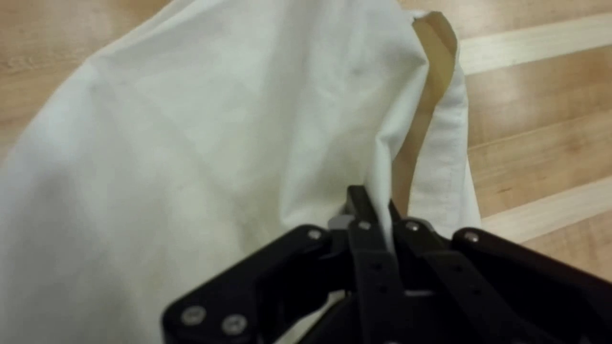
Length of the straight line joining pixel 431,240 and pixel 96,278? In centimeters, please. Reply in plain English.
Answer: The segment joining pixel 431,240 and pixel 96,278 has a length of 17.1 centimeters.
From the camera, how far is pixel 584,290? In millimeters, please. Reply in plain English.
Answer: Pixel 584,290 lies at roughly 95 millimeters from the camera.
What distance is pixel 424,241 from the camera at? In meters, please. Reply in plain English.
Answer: Pixel 424,241 has a depth from the camera of 0.117 meters.
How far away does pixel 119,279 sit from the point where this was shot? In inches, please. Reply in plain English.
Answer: The depth of pixel 119,279 is 7.4 inches.
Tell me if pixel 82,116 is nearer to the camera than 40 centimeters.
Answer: Yep.
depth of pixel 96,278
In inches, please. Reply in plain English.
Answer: The z-distance from the camera to pixel 96,278 is 7.3 inches.
